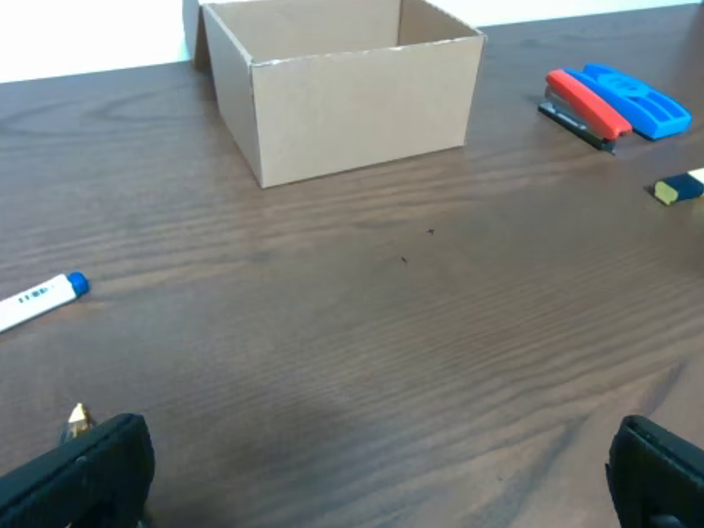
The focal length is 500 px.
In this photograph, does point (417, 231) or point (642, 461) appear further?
point (417, 231)

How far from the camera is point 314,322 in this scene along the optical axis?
298 mm

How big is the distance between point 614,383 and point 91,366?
0.287 meters

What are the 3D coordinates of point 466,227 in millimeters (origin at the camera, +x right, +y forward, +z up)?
(85, 367, 27)

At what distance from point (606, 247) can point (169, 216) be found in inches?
12.61

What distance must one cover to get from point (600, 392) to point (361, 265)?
0.163 metres

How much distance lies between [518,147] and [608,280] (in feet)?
0.571

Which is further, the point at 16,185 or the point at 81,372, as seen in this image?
the point at 16,185

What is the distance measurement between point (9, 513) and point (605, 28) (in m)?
0.871

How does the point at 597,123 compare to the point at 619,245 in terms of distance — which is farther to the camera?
the point at 597,123

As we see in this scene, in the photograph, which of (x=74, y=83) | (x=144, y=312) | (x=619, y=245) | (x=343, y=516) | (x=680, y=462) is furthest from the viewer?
(x=74, y=83)

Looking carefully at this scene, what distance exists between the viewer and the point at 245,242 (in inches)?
13.64

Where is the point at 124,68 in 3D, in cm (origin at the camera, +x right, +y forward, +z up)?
(-24.5, 54.6, 21.1)

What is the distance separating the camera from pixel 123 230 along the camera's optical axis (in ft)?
1.154

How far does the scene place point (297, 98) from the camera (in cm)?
35.1

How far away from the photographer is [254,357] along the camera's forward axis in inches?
10.96

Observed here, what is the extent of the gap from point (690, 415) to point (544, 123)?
12.84 inches

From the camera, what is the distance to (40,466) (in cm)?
7.3

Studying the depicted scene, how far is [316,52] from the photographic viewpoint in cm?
47.2

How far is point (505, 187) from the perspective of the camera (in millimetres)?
408

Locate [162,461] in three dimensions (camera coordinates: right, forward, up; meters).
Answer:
(-0.088, 0.234, -0.092)

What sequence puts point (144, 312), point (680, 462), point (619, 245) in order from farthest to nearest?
point (619, 245) → point (144, 312) → point (680, 462)

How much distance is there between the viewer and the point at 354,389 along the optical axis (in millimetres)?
265
